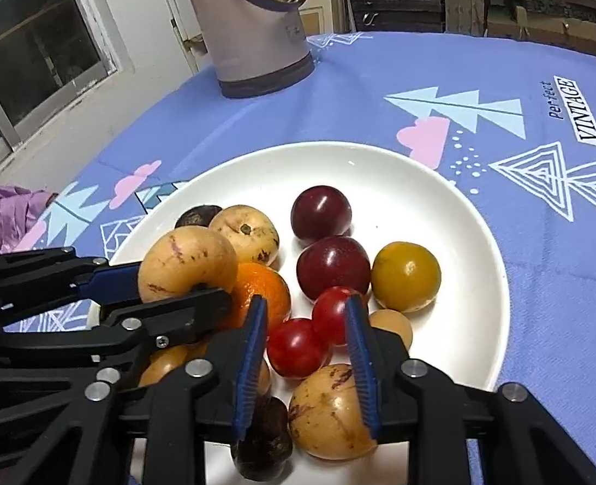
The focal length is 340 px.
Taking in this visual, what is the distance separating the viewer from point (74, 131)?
104.5cm

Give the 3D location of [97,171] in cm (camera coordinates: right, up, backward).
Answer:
(-28.9, 9.8, -41.2)

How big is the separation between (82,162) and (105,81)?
36.1cm

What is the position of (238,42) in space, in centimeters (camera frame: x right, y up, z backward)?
(-8.3, 27.4, -39.7)

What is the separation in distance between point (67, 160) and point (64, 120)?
0.162 meters

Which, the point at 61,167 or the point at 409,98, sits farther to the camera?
the point at 61,167

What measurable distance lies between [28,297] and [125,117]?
1.378 meters

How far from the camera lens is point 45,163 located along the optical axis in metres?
0.970

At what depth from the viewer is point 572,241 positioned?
0.177 m

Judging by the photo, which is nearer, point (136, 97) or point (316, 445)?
point (316, 445)

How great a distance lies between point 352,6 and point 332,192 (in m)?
1.335

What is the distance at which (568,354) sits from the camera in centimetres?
13.4

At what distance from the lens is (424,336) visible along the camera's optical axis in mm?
164

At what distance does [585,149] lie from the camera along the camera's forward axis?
0.734ft

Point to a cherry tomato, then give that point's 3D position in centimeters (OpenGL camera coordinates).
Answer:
(334,315), at (1.6, -3.3, -14.7)

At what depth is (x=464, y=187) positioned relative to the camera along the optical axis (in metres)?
0.236

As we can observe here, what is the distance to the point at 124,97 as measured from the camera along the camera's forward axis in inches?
46.69

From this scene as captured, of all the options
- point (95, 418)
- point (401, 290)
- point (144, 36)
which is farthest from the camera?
point (144, 36)
